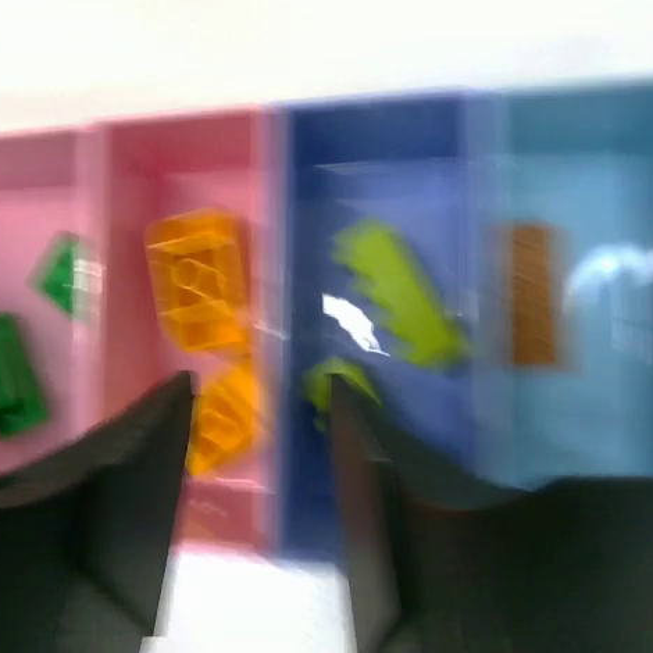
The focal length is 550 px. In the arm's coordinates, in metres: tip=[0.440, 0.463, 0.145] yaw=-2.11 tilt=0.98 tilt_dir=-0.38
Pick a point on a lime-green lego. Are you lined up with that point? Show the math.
Lime-green lego: at (371, 249)
Going straight down, the gripper lands at: (326, 378)
Gap right in the picture: about 0.024 m
Gap up in the picture: about 0.053 m
Picture right, in the arm's axes = (cos(yaw), sin(yaw)) = (cos(-2.11), sin(-2.11)) = (-0.513, -0.858)
Picture up, in the arm's axes = (-sin(yaw), cos(yaw)) = (0.858, -0.513)
Move = gap right * picture right + gap up * picture up = 0.024 * (-0.513, -0.858) + 0.053 * (0.858, -0.513) = (0.033, -0.048) m
Goal = tip + move = (0.440, 0.463) + (0.033, -0.048) = (0.473, 0.415) m
Length of the move = sqrt(0.033^2 + (-0.048)^2) = 0.058 m
Lined up (within 0.02 m)? 0.058 >= 0.02, so no
